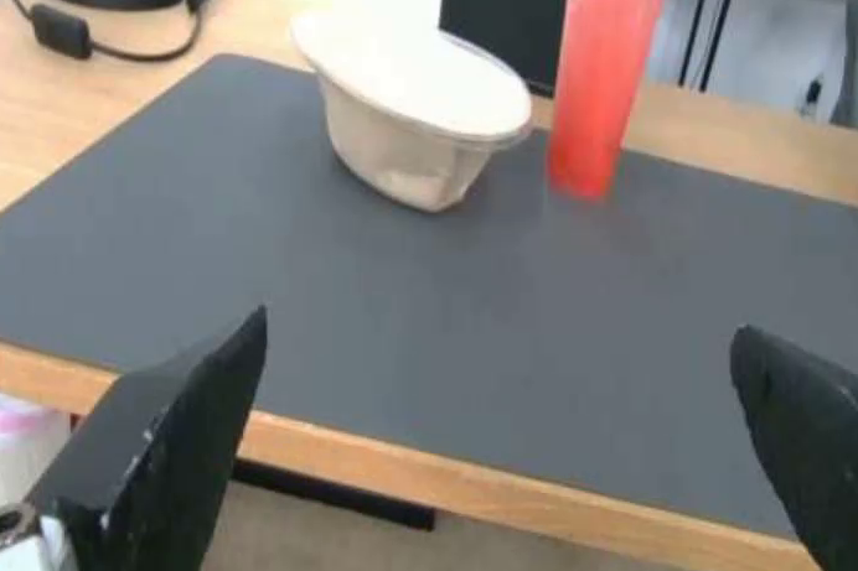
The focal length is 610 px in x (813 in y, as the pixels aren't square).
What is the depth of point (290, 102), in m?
0.513
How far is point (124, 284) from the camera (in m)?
0.320
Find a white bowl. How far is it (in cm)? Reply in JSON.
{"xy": [399, 141], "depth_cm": 38.8}
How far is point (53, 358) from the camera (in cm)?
27.7
